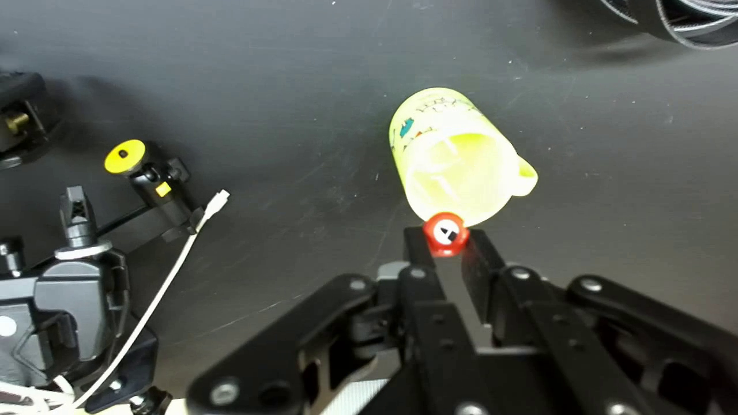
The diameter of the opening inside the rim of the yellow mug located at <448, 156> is 8.0 centimeters.
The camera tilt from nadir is 34°.
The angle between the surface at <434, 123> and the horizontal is 89°.
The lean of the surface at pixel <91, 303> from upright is 74°.
